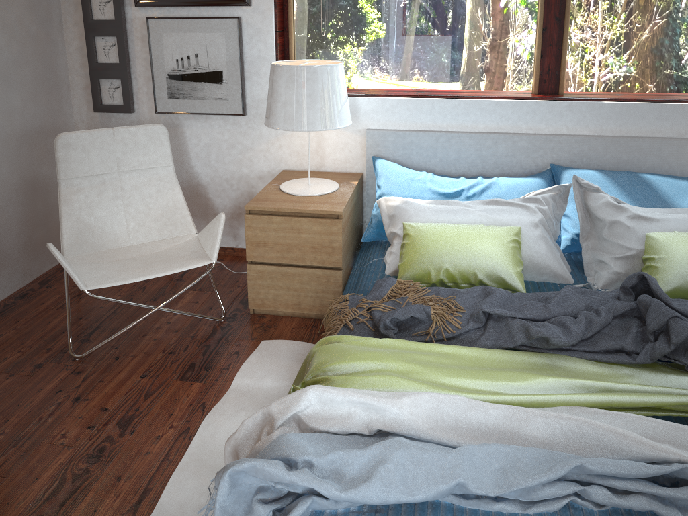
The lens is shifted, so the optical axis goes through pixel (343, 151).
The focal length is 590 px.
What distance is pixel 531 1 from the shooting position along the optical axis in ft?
9.34

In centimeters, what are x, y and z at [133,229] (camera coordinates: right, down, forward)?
(-98, 36, 273)

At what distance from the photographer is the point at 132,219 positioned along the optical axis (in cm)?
274

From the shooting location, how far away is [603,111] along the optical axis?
2.77 m

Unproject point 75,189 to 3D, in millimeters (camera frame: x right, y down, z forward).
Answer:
(-1216, 173, 2656)

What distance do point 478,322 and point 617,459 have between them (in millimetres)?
562

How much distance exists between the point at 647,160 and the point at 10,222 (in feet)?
9.98

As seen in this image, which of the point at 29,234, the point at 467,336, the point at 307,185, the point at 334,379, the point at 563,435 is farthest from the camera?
the point at 29,234

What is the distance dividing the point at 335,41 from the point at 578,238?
1513mm

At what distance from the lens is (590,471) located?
1234mm

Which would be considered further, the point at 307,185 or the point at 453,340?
the point at 307,185

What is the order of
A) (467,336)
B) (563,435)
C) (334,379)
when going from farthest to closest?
(467,336) → (334,379) → (563,435)

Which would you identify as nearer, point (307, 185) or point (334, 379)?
point (334, 379)

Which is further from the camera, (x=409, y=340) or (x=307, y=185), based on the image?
(x=307, y=185)

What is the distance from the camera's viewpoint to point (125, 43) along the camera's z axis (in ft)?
10.1

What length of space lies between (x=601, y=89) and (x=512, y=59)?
456mm

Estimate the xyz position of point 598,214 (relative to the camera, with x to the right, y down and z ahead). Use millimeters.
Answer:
(1020, 253, 2352)

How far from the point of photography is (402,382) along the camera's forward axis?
1494 mm

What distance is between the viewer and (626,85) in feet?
9.38

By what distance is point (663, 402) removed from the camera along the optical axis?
145 cm

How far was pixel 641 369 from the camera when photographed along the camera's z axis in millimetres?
1582

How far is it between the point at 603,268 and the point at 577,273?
117 millimetres

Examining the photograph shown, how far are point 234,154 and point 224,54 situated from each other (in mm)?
536
